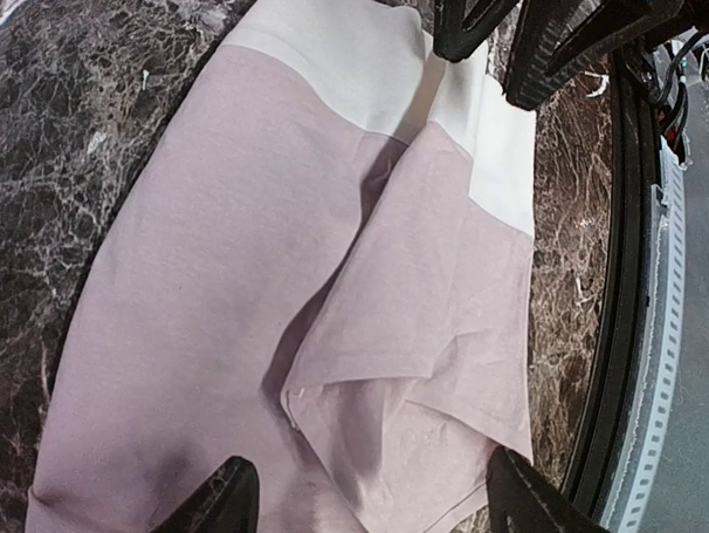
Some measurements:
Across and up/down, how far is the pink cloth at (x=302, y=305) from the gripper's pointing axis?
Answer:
Move 0.023 metres to the left and 0.020 metres up.
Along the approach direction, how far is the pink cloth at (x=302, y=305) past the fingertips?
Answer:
Approximately 0.053 metres.
